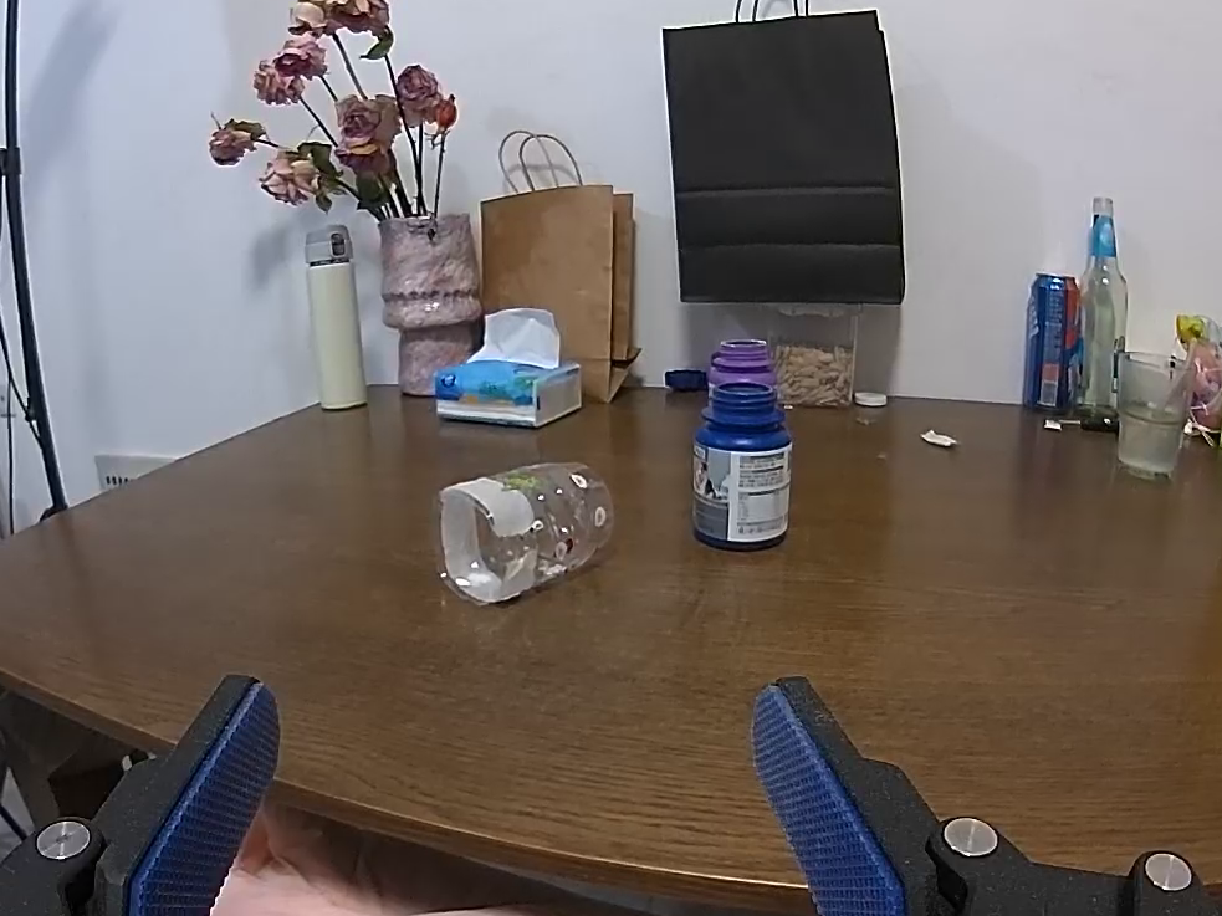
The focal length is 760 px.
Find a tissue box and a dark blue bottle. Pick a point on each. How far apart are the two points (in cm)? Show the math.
Tissue box: pixel (496, 393), depth ≈ 80.6 cm
Dark blue bottle: pixel (745, 444), depth ≈ 44.8 cm
Difference across the image ≈ 17.3 cm
Depth difference = 80.6 - 44.8 = 35.8 cm
Straight-line distance = √(difference across the image² + depth difference²) = √(17.3² + 35.8²) = 39.8 cm
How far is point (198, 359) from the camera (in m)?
1.286
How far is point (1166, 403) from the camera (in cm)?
49.5
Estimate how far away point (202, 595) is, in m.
0.453
